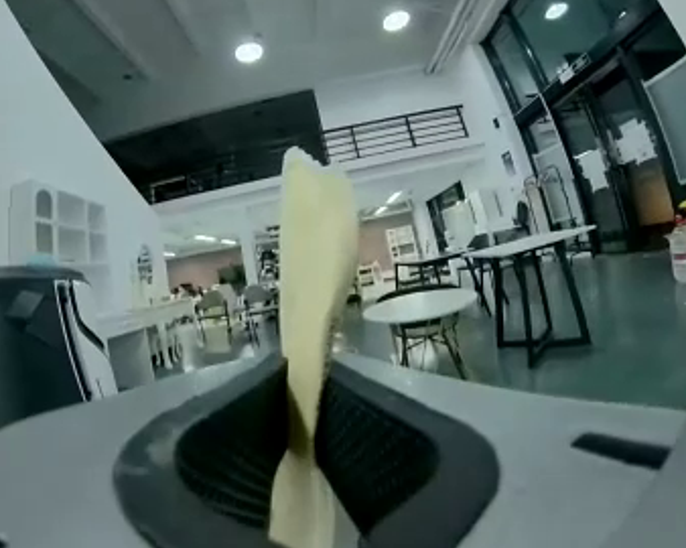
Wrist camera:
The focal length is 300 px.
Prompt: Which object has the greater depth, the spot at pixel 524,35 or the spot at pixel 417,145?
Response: spot at pixel 417,145

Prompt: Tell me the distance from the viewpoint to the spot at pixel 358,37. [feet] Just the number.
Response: 18.8

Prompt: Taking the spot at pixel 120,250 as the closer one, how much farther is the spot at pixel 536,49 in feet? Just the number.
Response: 3.6

